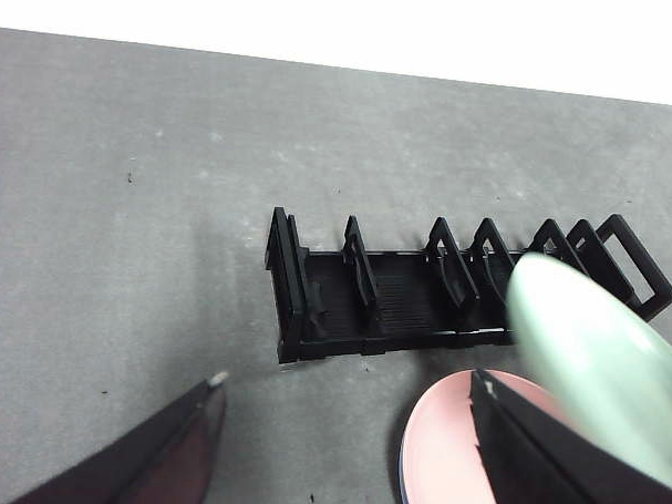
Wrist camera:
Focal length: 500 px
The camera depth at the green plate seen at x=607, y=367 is 333mm.
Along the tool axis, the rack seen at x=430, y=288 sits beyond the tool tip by 382mm.
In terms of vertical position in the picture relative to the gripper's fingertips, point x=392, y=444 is further down.
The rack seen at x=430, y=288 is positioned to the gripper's right.
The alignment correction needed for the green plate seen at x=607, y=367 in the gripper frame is 169mm to the right and 108mm down.
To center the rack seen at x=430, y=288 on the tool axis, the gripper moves 84mm to the right and 136mm down.
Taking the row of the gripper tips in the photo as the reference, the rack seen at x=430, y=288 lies above it.
